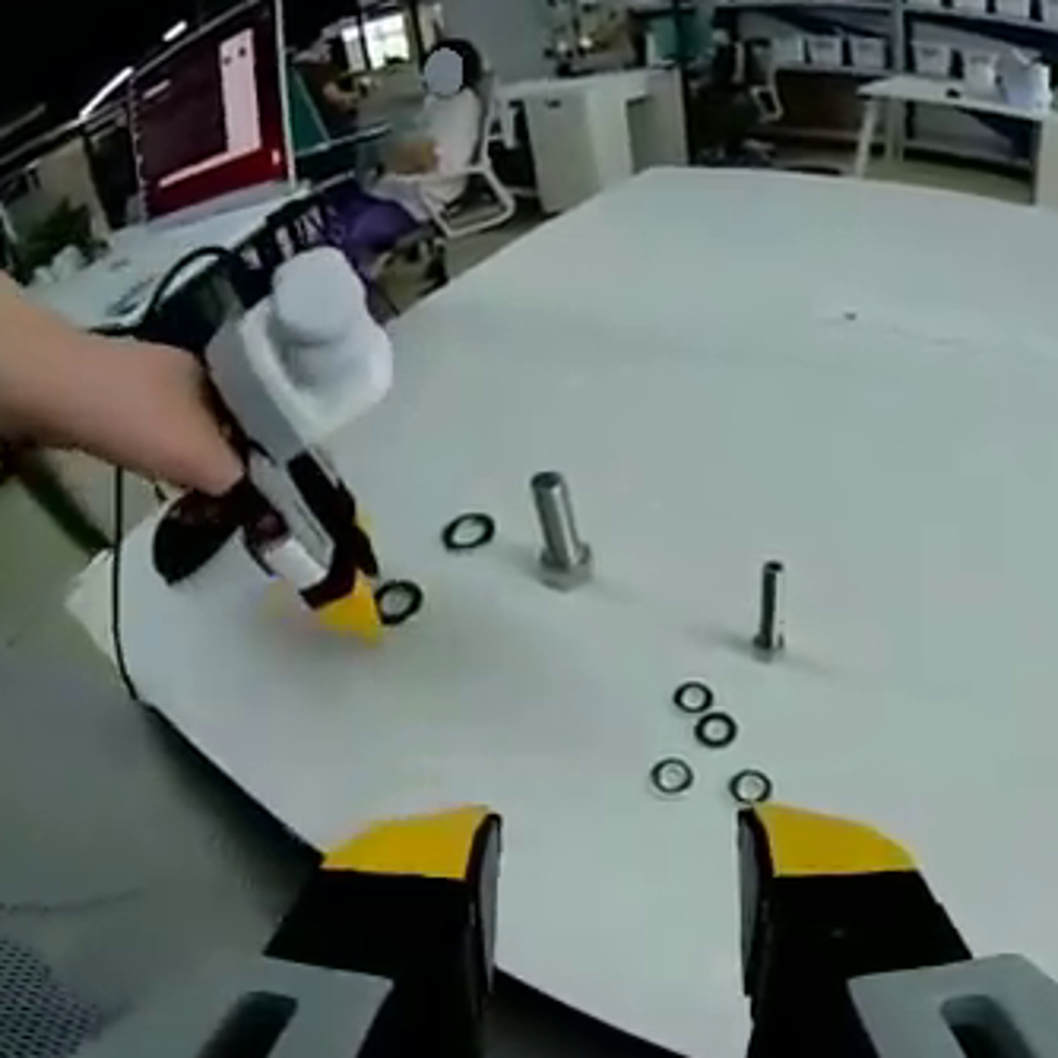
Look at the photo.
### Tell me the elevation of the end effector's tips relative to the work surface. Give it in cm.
14.9 centimetres

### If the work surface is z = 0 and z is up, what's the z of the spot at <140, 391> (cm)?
19.1 centimetres

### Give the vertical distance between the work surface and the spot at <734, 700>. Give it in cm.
0.0 centimetres

